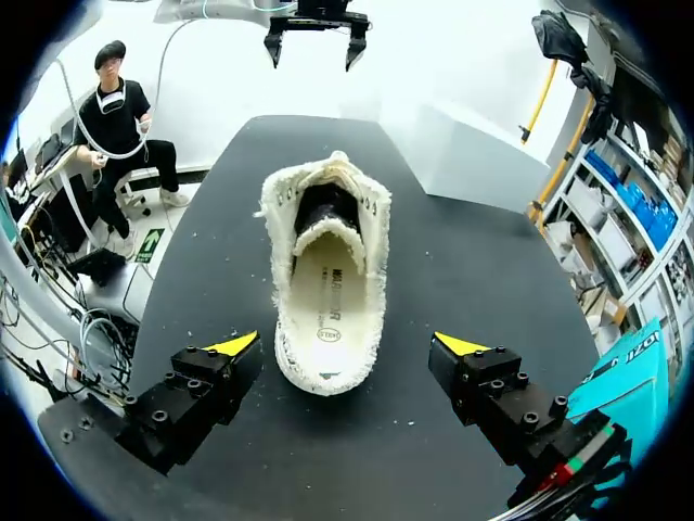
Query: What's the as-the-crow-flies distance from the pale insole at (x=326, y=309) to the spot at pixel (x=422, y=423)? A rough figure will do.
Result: 5 in.
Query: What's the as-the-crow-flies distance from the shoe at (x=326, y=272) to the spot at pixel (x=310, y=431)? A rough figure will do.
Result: 5 in.
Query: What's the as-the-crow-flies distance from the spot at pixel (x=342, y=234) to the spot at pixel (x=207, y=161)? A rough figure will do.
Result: 74 in.
